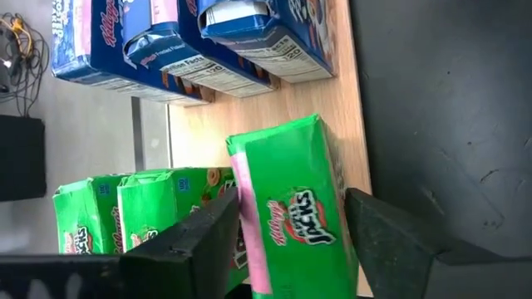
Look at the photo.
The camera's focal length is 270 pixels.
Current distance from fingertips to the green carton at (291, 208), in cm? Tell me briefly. 1.2 cm from the fingertips.
